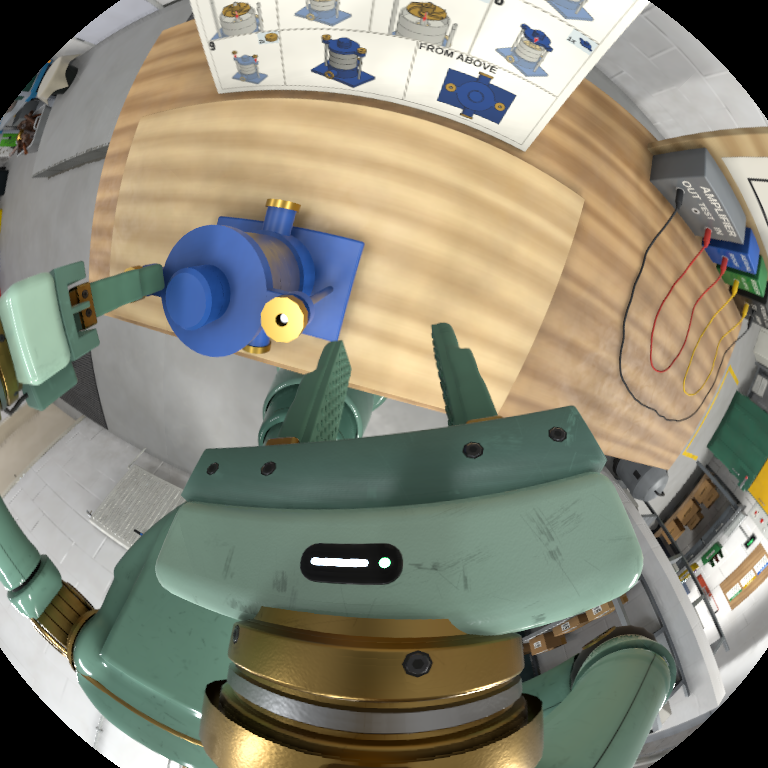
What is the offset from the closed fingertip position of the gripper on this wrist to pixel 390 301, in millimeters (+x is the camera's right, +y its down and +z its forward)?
(5, -77, 169)

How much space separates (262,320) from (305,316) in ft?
0.094

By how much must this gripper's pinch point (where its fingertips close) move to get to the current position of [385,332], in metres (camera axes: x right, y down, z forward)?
(-0.001, -0.043, 0.186)

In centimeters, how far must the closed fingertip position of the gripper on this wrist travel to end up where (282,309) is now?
7.1

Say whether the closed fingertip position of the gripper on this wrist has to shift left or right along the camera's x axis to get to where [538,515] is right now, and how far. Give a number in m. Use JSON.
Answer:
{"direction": "right", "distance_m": 0.025}

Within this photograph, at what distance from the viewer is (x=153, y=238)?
27.1 cm

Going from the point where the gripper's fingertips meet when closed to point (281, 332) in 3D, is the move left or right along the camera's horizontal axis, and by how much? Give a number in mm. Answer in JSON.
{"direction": "left", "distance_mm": 68}

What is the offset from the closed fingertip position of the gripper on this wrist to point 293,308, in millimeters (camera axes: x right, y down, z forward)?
(-58, -26, 10)

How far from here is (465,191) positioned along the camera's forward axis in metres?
0.258

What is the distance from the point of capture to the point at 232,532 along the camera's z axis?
0.050 meters

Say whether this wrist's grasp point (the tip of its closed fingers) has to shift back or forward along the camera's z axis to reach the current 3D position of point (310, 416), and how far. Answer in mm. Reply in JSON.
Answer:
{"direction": "back", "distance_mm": 50}

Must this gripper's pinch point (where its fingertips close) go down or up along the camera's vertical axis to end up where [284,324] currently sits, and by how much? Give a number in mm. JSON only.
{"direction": "up", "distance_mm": 19}

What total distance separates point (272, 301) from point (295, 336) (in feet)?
0.088

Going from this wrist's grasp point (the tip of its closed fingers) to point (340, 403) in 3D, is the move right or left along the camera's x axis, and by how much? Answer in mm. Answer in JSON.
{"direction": "left", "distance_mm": 23}

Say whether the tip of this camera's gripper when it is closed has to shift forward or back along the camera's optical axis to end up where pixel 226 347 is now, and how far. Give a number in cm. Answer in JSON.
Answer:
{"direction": "forward", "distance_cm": 4.3}

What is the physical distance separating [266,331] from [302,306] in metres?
0.029

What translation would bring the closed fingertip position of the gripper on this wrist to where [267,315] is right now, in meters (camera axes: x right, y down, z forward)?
(-0.076, -0.023, 0.012)

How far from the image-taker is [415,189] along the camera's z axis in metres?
0.261

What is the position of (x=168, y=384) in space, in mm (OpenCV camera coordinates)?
(-1309, 3, 1358)

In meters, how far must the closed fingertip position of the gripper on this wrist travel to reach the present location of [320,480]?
0.102
